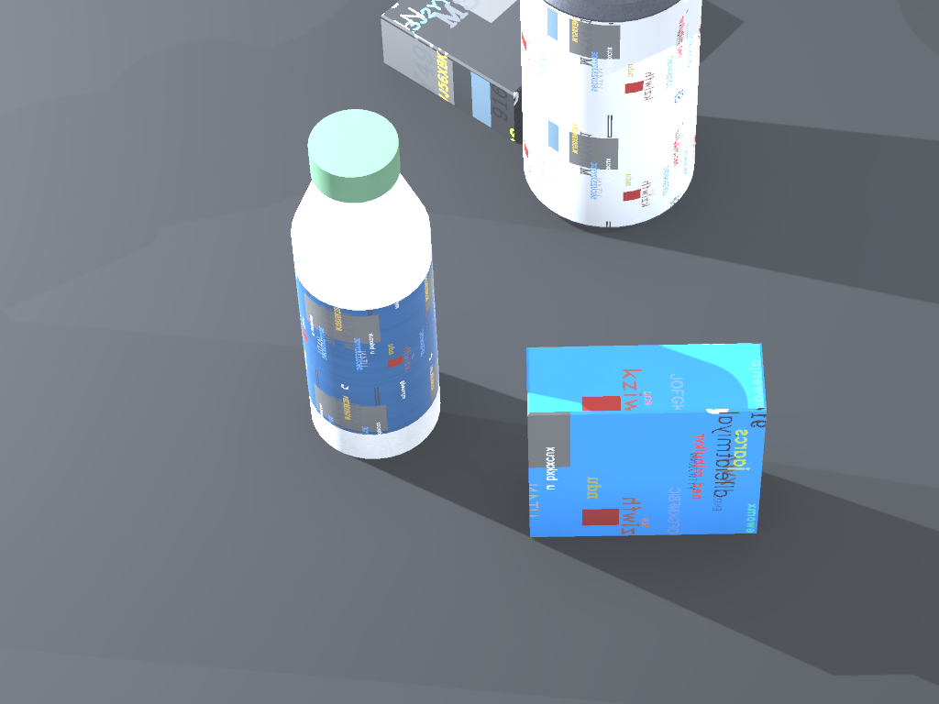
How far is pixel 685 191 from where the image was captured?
1.19 meters

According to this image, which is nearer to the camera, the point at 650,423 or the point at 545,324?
the point at 650,423

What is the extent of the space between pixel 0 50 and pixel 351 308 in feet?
0.89

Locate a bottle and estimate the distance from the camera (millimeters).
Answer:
(365, 291), 1044 millimeters

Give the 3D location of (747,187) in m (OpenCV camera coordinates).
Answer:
(0.107, -0.064, 1.195)

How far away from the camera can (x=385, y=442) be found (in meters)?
1.11

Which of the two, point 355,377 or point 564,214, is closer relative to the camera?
point 355,377

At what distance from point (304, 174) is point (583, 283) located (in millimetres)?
121

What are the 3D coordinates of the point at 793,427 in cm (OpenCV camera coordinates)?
(11.8, 2.7, 112.4)

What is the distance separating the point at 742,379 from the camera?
1.04 metres

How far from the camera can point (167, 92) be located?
1.23 m

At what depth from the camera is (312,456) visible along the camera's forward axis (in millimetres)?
1122

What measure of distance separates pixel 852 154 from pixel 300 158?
0.706 ft

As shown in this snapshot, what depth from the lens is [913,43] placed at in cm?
123.8

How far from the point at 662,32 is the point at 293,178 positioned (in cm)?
17.8

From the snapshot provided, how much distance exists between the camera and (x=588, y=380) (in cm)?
104.7

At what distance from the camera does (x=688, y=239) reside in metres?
1.18

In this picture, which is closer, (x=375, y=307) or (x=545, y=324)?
(x=375, y=307)
